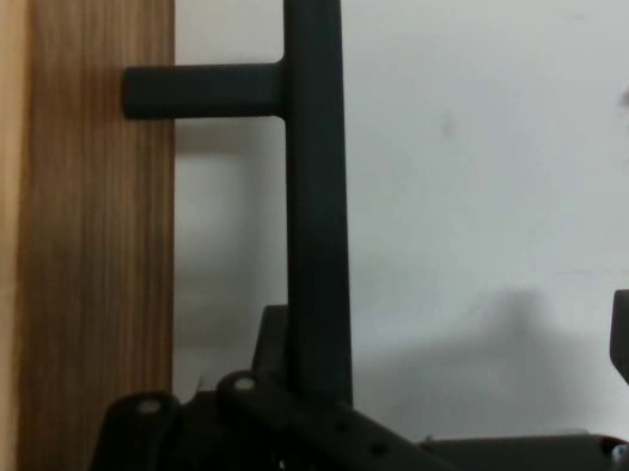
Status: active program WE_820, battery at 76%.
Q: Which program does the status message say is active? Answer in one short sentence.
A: The active program is WE_820.
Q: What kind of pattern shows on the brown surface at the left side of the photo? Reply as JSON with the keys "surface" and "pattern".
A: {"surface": "brown", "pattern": "wood grain"}
Q: Find out if the handle bar at (x=315, y=185) is farther than 8.1 cm from the camera
Format: JSON
A: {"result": true}
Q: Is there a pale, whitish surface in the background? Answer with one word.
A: Yes
Q: Is the camera closer to the spot at (x=304, y=255) than to the spot at (x=537, y=319)? Format: JSON
A: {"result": true}
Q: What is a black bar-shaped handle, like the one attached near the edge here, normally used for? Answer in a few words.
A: Pulling something open
